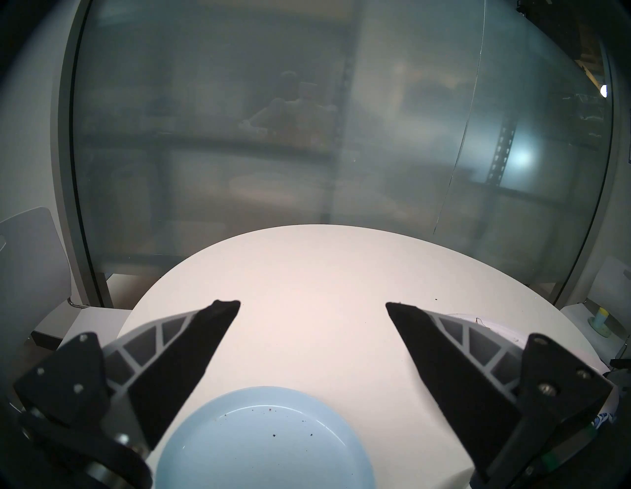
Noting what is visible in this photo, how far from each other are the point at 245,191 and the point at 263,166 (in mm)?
105

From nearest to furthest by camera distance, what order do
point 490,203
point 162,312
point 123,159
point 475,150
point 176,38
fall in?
point 162,312 → point 176,38 → point 123,159 → point 475,150 → point 490,203

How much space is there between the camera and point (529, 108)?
0.80m

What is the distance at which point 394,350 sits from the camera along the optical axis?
1.108 ft

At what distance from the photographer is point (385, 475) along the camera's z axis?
0.18 metres

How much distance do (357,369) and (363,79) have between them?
80.1 centimetres

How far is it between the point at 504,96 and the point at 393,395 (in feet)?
3.66

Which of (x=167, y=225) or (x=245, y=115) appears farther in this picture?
(x=167, y=225)

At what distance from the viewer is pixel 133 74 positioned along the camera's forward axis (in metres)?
0.59

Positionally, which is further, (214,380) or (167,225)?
(167,225)

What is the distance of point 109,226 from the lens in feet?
2.55

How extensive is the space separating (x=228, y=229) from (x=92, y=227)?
0.52m

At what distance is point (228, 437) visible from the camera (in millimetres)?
200

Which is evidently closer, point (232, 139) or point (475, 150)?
point (232, 139)

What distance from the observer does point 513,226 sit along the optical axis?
104.7 centimetres

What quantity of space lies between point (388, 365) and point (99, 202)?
1009mm

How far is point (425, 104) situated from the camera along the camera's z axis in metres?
0.77

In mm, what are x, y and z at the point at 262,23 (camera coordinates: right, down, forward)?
(-150, -643, 601)

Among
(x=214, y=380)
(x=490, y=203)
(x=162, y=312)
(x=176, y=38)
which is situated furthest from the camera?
(x=490, y=203)

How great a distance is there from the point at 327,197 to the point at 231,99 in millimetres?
443

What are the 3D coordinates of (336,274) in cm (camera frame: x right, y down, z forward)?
(5.0, 6.8, 51.2)

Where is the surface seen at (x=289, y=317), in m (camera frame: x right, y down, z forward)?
(-0.038, 0.116, 0.371)

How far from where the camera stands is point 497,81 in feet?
2.45
